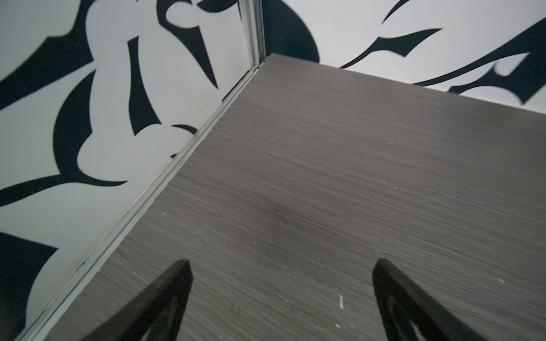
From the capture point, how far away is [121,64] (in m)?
0.232

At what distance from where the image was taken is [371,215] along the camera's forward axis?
23.0 cm

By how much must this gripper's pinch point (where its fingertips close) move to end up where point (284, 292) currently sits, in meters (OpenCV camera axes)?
(0.005, 0.070, 0.095)

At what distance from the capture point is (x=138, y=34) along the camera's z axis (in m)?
0.239

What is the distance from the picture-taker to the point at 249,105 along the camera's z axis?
344 millimetres

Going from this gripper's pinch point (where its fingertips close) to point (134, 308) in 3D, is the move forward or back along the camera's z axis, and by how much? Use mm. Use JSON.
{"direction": "back", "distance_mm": 33}

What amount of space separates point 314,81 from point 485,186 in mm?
301

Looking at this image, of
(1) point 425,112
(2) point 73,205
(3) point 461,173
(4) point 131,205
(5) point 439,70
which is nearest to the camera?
(2) point 73,205

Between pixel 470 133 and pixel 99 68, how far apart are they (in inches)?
20.19

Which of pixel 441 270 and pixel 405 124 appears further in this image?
pixel 405 124

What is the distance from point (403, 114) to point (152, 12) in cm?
39.9

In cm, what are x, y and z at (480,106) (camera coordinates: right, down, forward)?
(35.0, -9.1, 33.2)

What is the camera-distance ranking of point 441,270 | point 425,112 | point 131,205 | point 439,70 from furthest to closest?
1. point 439,70
2. point 425,112
3. point 131,205
4. point 441,270

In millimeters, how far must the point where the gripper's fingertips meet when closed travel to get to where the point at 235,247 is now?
134

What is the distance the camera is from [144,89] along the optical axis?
266 mm

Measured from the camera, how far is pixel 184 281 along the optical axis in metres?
0.089

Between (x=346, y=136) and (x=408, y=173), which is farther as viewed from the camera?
(x=346, y=136)

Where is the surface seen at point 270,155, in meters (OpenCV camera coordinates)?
(-0.015, -0.011, 0.284)

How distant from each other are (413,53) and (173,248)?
49.3 cm

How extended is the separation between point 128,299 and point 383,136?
1.216 ft

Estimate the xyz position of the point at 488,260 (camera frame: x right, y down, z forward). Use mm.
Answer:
(219, 97, 201)

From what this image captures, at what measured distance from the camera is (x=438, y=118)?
0.318 m

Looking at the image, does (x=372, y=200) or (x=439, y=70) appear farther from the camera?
(x=439, y=70)

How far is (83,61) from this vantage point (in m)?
0.200

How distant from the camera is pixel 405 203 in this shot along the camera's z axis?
9.36 inches

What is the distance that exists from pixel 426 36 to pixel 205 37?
392 millimetres

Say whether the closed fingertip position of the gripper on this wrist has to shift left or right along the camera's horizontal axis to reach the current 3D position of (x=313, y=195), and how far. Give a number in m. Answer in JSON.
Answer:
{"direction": "right", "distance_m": 0.044}
